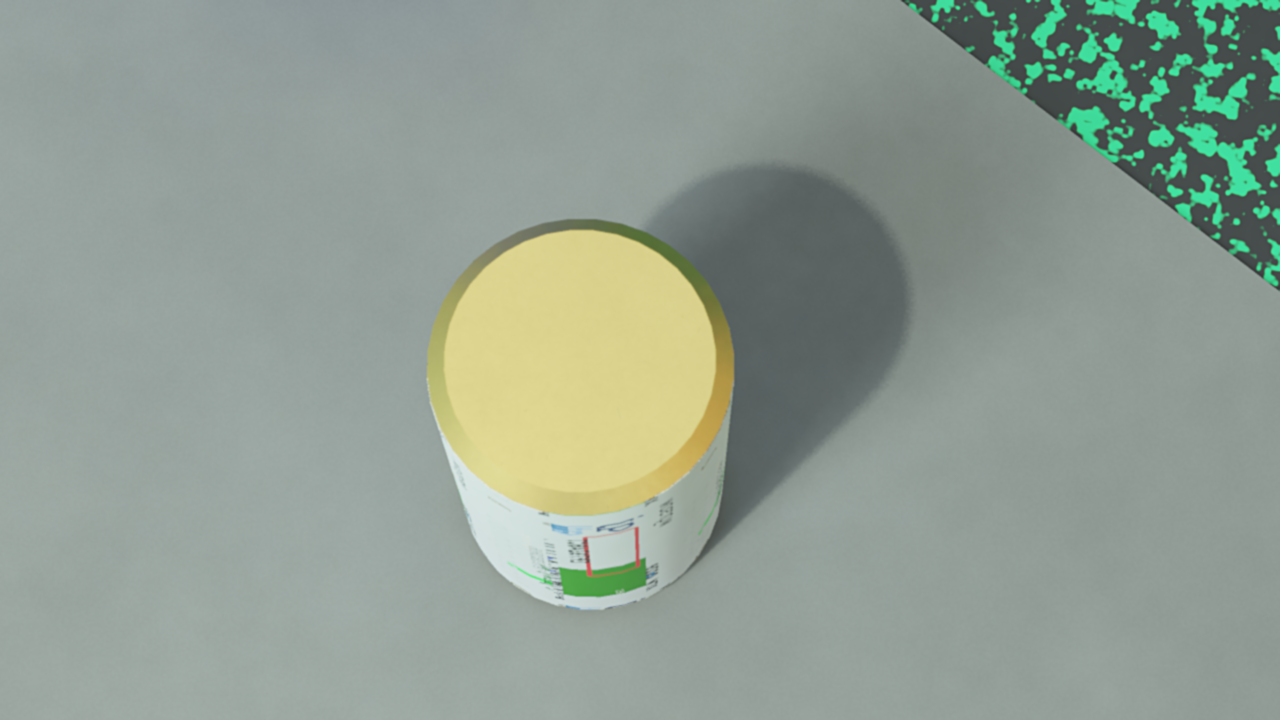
[request] What's the camera-distance offset of pixel (748, 275) beyond the can @ (584, 409)? Give it in millimetres. Tell me briefly.
[reply] The front-to-back separation from the can @ (584, 409) back to pixel (748, 275) is 135 mm.
[request] How far off is pixel (448, 701) from the can @ (584, 409)? Give it in millimetres. Tell me briefly.
[reply] Measured in 3D, the distance from the can @ (584, 409) to pixel (448, 701) is 135 mm.
[request] Looking at this photo, what's the depth of pixel (92, 371)? Give it in millimetres. Tell me briefly.
[reply] The estimated depth of pixel (92, 371) from the camera is 708 mm.
